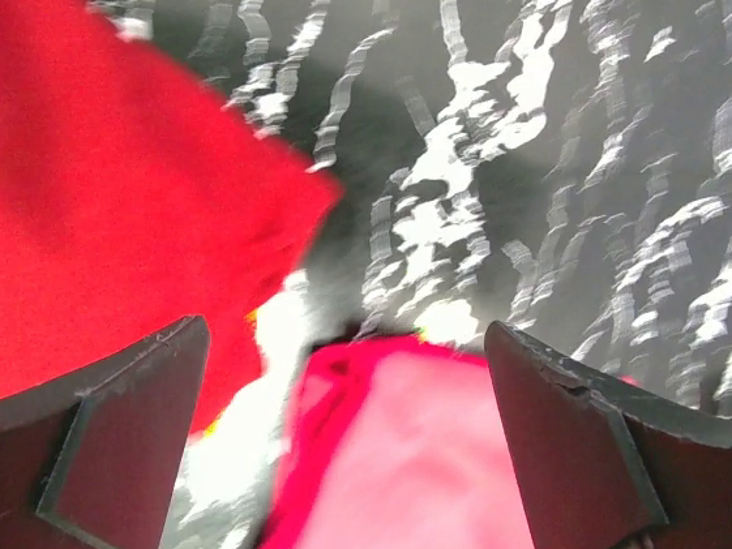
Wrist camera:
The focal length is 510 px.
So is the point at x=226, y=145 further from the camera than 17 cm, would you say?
yes
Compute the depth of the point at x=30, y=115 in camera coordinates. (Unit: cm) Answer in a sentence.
The point at x=30, y=115 is at a depth of 18.7 cm.
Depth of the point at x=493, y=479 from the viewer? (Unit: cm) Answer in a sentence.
From the lens, the point at x=493, y=479 is about 28.6 cm away.
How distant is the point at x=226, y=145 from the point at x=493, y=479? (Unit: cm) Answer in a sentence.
distance from the point at x=493, y=479 to the point at x=226, y=145 is roughly 22.6 cm
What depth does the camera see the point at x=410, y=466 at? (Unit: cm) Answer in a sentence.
The distance from the camera to the point at x=410, y=466 comes out to 26.3 cm.
